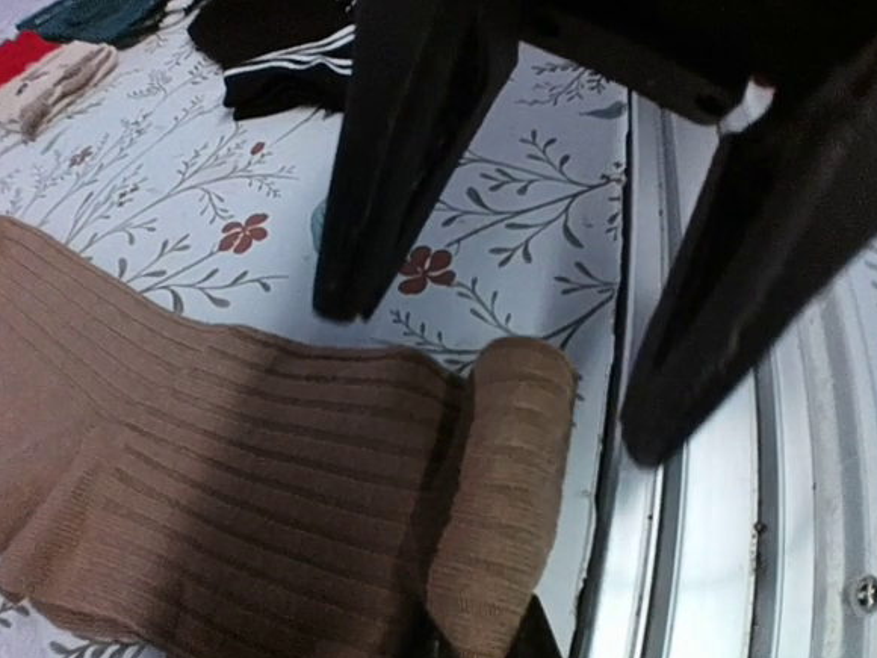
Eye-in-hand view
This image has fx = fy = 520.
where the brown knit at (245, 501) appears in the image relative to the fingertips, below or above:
above
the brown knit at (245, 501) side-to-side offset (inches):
left 2.0
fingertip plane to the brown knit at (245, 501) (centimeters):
1.5
